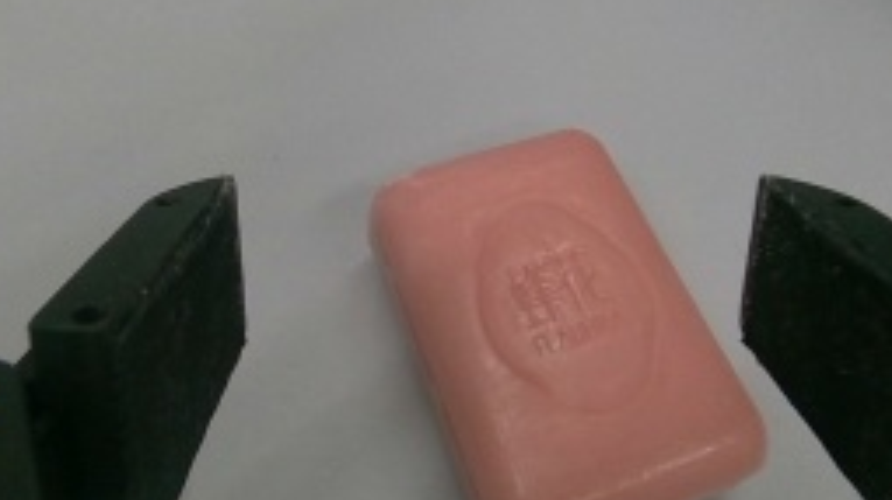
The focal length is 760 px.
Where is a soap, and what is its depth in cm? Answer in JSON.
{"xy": [599, 417], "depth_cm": 13.1}
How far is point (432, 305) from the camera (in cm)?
14.3
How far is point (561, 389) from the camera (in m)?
0.134
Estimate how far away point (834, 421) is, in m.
0.083
